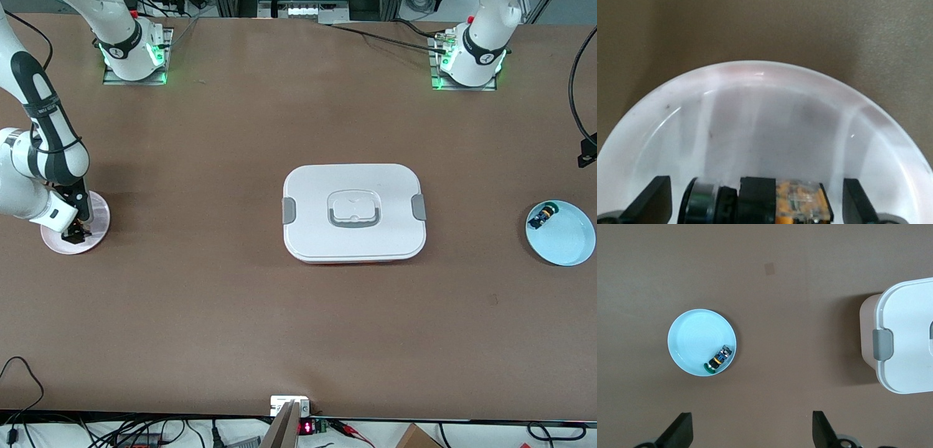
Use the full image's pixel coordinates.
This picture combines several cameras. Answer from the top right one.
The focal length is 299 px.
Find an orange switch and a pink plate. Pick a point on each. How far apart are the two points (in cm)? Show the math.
Orange switch: at (762, 218), depth ≈ 12.9 cm
Pink plate: at (762, 72), depth ≈ 15.0 cm
Offset in the image plane ≈ 6.4 cm
Depth offset = 15.0 − 12.9 = 2.1 cm
Total distance = √(offset in the image plane² + depth offset²) = √(6.4² + 2.1²) = 6.7 cm
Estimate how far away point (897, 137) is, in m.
0.14
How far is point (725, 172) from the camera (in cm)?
16.4
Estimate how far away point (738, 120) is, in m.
0.16
